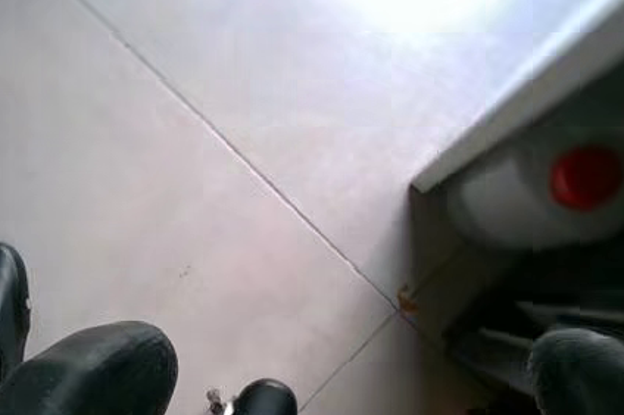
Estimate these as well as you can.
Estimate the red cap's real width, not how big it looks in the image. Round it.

0.04 m.

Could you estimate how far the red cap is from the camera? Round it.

0.40 m.

